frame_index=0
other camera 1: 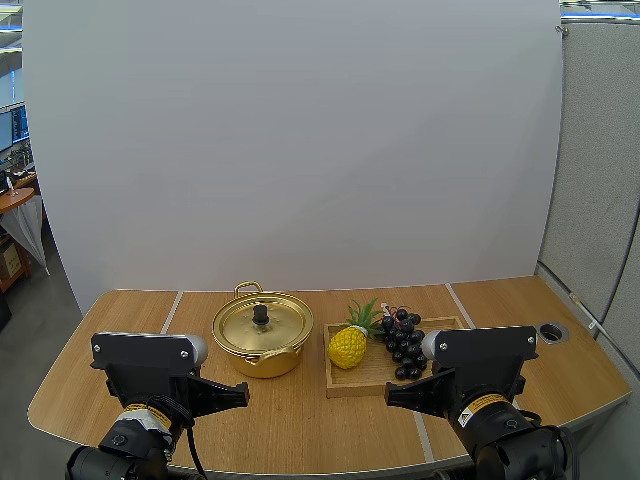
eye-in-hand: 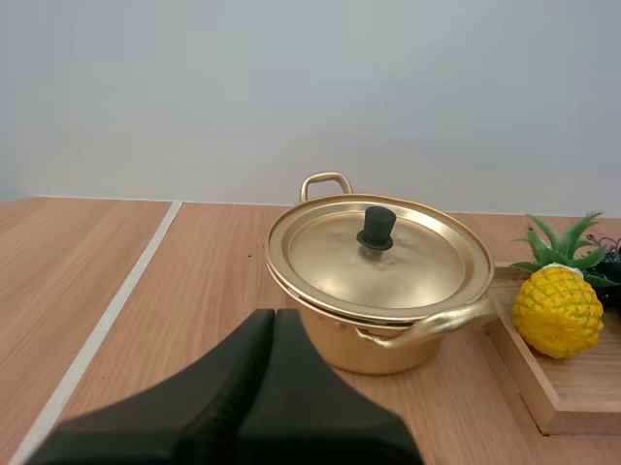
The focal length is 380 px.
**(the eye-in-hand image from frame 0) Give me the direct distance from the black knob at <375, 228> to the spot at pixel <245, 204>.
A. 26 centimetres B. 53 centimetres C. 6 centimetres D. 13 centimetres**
A

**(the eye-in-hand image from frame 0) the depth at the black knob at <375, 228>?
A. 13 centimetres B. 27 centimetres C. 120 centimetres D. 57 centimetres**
B

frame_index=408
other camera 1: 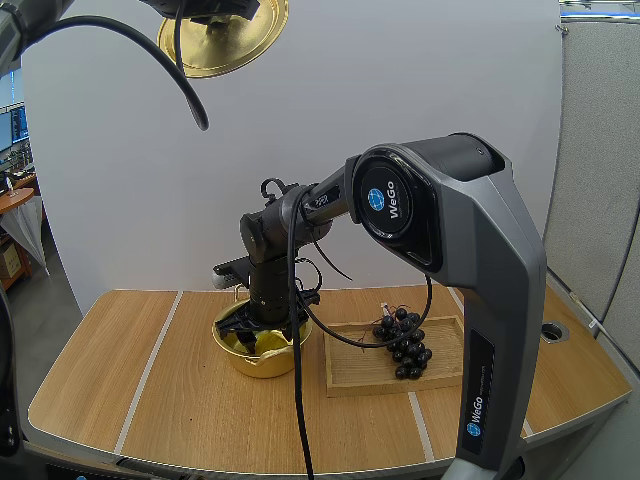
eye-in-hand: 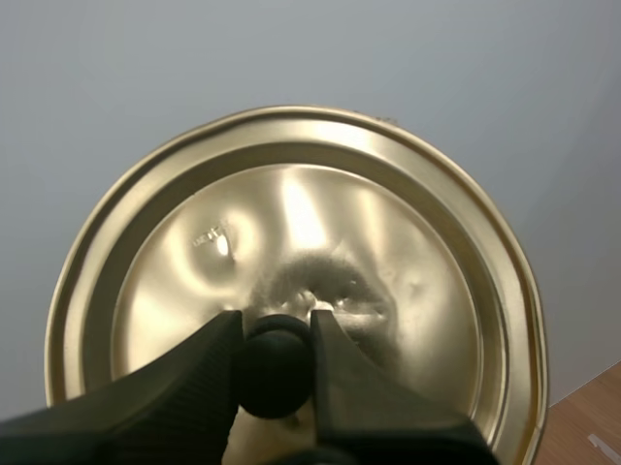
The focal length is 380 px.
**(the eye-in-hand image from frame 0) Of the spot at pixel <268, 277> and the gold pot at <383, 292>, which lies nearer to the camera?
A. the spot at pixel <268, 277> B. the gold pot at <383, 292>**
B

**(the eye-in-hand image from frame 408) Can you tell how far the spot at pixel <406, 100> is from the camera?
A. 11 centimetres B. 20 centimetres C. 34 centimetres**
C

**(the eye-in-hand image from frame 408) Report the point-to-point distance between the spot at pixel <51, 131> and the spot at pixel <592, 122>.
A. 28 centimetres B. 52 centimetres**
B

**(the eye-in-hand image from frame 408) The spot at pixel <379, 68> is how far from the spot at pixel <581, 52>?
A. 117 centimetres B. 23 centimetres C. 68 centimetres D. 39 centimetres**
B

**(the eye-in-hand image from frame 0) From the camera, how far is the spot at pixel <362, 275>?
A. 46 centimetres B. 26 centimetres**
B

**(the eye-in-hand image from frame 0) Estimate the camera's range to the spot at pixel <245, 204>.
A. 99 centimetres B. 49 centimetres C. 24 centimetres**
B

